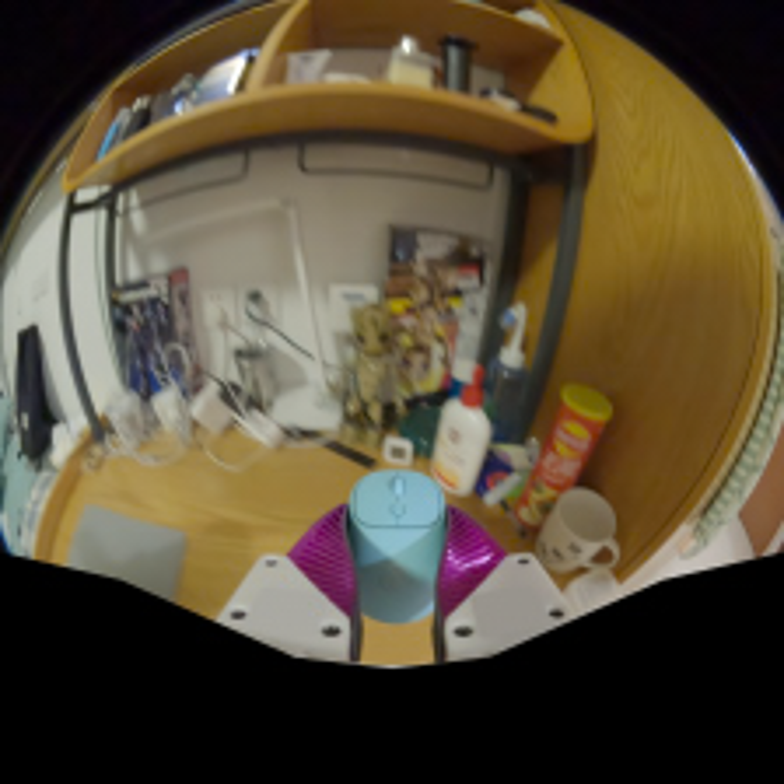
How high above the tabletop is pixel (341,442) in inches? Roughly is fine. approximately 0 in
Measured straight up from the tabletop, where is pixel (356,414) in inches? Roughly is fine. approximately 2 in
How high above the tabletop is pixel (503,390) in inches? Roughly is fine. approximately 5 in
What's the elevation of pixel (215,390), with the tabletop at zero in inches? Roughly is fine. approximately 4 in
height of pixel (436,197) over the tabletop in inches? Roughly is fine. approximately 17 in
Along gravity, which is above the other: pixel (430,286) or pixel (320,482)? pixel (430,286)
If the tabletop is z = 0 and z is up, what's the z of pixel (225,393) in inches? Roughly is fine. approximately 4 in
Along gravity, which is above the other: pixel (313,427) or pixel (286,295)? pixel (286,295)
